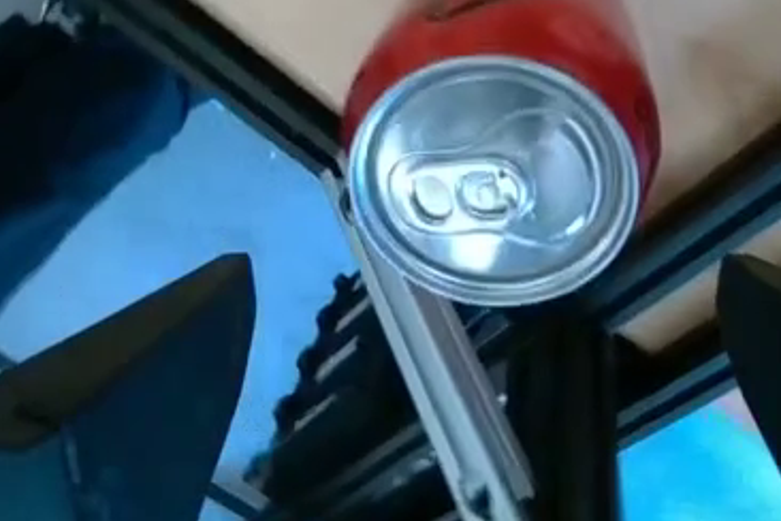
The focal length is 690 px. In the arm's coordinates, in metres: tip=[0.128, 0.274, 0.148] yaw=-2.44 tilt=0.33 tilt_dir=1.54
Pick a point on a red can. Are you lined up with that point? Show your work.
Red can: at (500, 124)
Where the gripper would land: (525, 179)
Offset right in the image ~ -0.006 m
Offset up in the image ~ 0.010 m
Image right, in the arm's axes = (cos(yaw), sin(yaw)) = (cos(-2.44), sin(-2.44)) = (-0.764, -0.645)
Image up, in the arm's axes = (-sin(yaw), cos(yaw)) = (0.645, -0.764)
Move = offset right * image right + offset up * image up = -0.006 * (-0.764, -0.645) + 0.010 * (0.645, -0.764) = (0.011, -0.004) m
New position = tip + move = (0.128, 0.274) + (0.011, -0.004) = (0.139, 0.270) m
Distance to move = sqrt(0.011**2 + (-0.004)**2) = 0.012 m
Lined up (within 0.02 m)? 0.012 < 0.02, so yes
